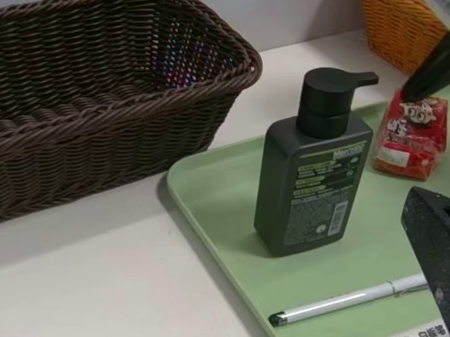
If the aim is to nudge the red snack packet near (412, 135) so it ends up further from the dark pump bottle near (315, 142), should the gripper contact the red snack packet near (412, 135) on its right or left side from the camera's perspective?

Left

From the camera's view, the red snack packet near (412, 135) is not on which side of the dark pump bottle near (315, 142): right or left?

Left

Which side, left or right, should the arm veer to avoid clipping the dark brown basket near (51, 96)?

Right

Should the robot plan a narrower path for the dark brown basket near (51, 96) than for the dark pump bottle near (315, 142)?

No

